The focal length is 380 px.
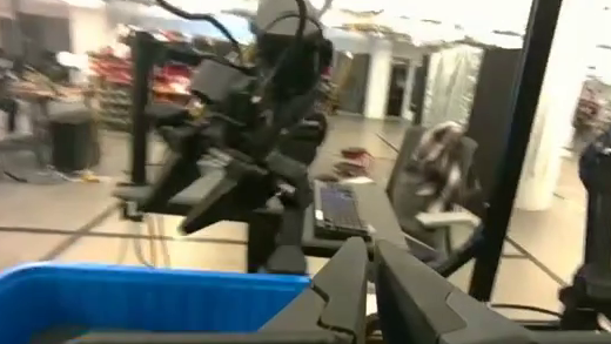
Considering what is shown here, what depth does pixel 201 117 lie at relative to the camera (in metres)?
0.358

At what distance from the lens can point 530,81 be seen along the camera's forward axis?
502 millimetres

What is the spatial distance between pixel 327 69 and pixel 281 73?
49mm

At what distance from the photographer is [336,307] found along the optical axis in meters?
0.065

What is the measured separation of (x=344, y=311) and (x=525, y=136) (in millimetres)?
571

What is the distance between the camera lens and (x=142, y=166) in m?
1.082

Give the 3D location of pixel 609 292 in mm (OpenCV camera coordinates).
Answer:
(539, 214, 619)

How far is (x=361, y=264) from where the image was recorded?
0.085 m

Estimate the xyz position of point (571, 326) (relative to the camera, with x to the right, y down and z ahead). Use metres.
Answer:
(0.497, 0.290, 0.656)

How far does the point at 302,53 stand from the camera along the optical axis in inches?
13.73

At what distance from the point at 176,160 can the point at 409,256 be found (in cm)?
32.8

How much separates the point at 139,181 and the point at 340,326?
1.137m

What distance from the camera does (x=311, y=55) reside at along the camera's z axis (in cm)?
35.3

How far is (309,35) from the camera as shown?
35.0 centimetres

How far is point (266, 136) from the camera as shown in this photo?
35.0cm

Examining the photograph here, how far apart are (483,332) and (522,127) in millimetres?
561

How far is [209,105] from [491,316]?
1.082ft

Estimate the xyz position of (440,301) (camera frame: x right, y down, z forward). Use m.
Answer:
(0.024, 0.023, 0.065)
